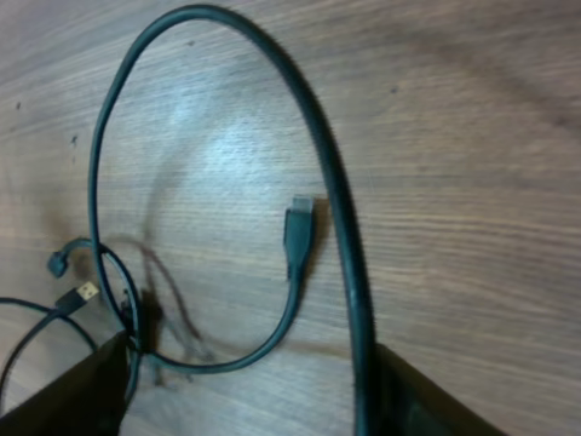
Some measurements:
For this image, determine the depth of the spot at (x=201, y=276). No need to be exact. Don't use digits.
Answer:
Twenty-four centimetres.
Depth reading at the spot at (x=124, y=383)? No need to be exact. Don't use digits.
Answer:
Nine centimetres.
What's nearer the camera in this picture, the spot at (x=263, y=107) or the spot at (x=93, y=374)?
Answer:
The spot at (x=93, y=374).
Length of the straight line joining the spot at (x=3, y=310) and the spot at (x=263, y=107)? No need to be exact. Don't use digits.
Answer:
Thirty-seven centimetres.
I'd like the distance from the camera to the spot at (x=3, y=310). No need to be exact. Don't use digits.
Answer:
Thirty-eight centimetres.
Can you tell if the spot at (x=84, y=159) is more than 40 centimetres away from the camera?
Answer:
No.
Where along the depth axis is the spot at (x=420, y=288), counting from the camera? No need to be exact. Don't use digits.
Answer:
Eighteen centimetres.
